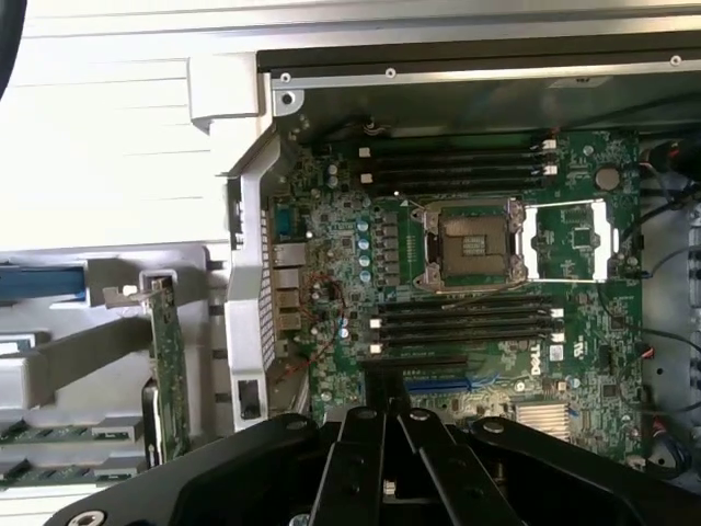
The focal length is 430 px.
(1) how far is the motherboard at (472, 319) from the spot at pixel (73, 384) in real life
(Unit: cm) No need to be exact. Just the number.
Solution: 35
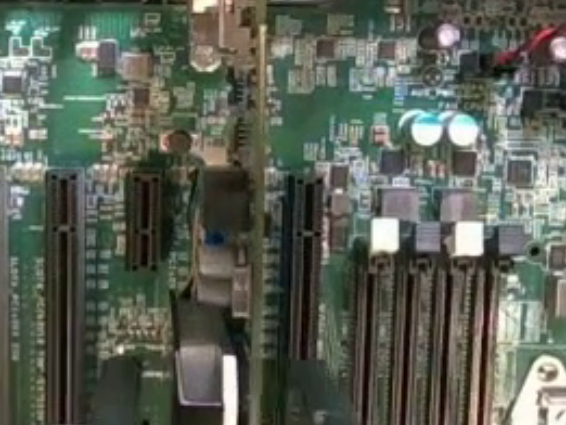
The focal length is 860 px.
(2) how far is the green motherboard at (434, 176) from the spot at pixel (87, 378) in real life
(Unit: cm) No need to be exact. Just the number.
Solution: 11
